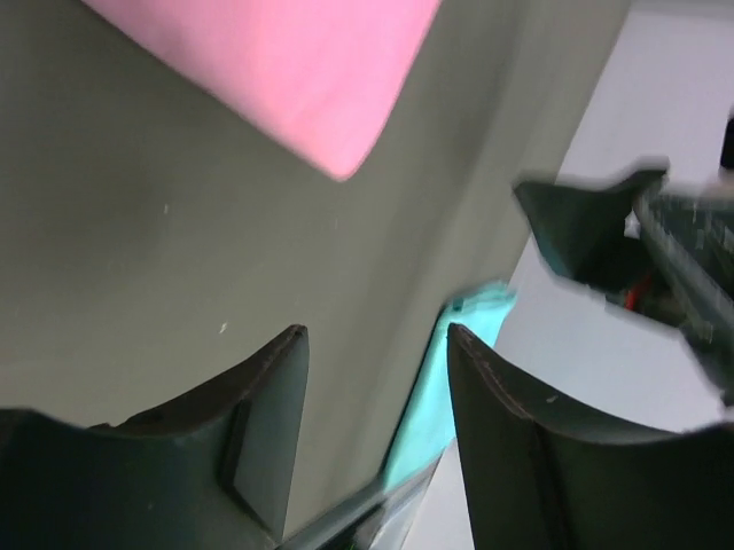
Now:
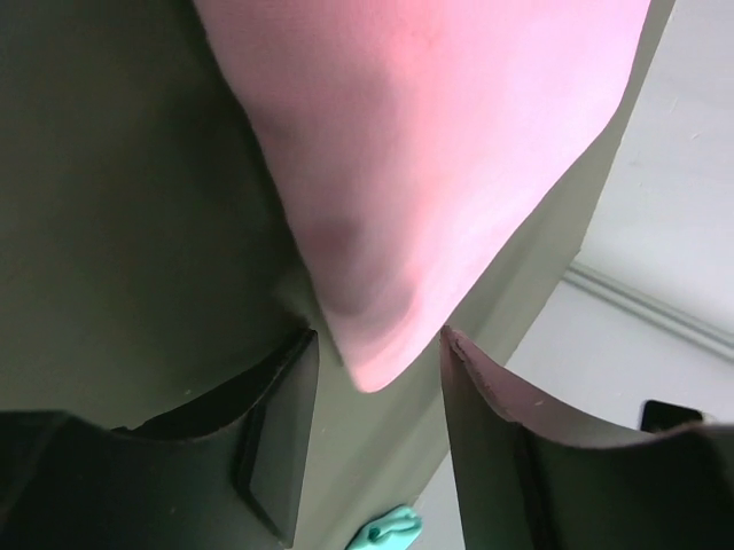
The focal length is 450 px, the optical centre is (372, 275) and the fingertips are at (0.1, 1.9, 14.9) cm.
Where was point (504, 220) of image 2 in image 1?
out of view
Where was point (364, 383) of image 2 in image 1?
[336, 169]
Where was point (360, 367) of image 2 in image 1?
[324, 154]
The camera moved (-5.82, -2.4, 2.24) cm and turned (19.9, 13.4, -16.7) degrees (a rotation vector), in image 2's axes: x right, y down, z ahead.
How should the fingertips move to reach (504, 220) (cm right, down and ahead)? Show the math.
Same point in image 1: out of view, so can't triangulate
Depth ~ 19.7 cm
Right of the camera = (x - centre x) * depth / focal length = (504 - 372) * 19.7 / 450 = 5.8 cm
Down from the camera = (y - centre y) * depth / focal length = (220 - 275) * 19.7 / 450 = -2.4 cm
Offset = (right, down, depth) - fingertips = (5.8, -2.4, 19.7) - (0.1, 1.9, 14.9) = (5.7, -4.3, 4.8) cm
Between the fingers? no
